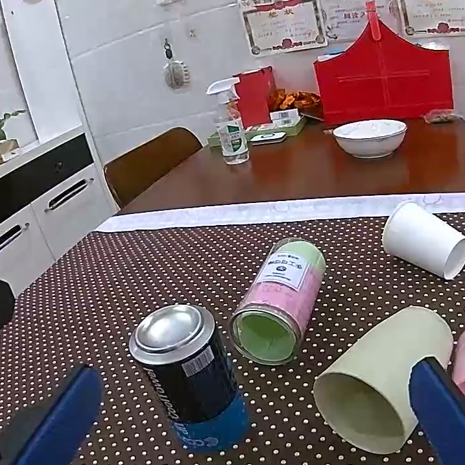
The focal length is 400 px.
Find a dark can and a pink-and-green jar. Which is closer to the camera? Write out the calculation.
Dark can: at (191, 375), depth ≈ 25.6 cm
Pink-and-green jar: at (279, 300), depth ≈ 35.4 cm
Compare the depths: 25.6 < 35.4
Answer: dark can
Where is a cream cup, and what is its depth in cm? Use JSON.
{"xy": [386, 378], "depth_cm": 23.6}
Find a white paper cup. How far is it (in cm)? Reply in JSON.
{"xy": [426, 240], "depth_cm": 41.3}
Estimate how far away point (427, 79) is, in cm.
101.7
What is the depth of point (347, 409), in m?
0.290
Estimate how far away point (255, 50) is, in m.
1.312
